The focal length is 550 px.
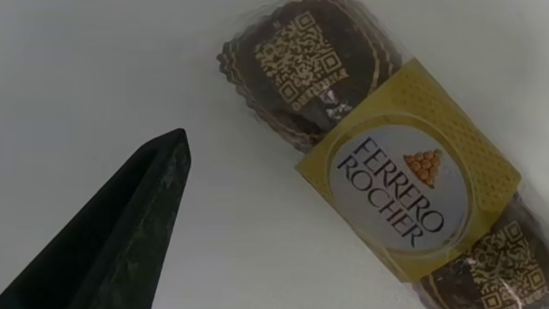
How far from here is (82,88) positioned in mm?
179

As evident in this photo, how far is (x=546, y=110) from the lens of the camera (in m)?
0.158

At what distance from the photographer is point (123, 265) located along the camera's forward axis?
8.8 cm

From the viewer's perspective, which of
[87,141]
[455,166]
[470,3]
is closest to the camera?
[455,166]

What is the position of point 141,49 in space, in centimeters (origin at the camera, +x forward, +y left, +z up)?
(17.6, 4.0, 3.2)

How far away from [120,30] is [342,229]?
0.301 feet

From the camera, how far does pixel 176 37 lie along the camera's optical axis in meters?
0.174

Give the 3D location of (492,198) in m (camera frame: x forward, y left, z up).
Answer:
(0.130, -0.054, -0.011)

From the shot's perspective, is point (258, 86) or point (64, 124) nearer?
point (258, 86)

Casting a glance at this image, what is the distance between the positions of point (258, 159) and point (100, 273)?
0.092m

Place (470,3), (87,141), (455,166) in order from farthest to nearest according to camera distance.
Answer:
(87,141) > (470,3) > (455,166)

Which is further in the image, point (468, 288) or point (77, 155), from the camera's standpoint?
point (77, 155)

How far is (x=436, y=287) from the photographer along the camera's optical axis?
0.447 feet

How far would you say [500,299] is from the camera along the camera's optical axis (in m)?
0.131

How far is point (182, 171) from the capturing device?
12.3 centimetres

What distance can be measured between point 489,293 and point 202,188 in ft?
0.296

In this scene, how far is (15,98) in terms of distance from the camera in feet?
0.599

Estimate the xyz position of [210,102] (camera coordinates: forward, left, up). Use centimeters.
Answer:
(17.3, 1.9, 1.6)

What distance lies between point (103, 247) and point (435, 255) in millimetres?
79

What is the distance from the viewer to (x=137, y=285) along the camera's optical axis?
0.094 meters

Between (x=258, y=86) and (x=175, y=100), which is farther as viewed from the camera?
(x=175, y=100)

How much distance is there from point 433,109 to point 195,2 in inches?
3.22

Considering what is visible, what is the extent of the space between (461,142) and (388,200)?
2.3cm
